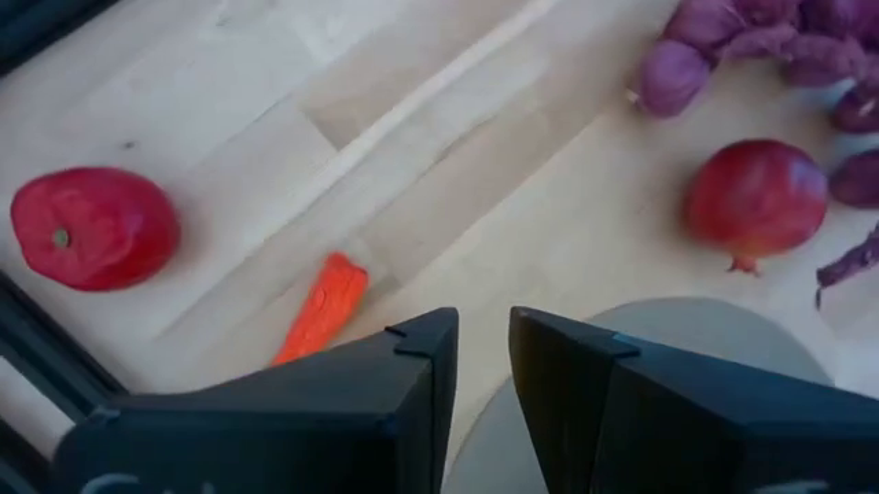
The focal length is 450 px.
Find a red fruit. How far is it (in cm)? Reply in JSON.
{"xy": [96, 225], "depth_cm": 20.9}
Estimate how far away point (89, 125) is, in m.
0.257
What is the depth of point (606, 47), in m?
0.325
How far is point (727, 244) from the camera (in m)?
0.291
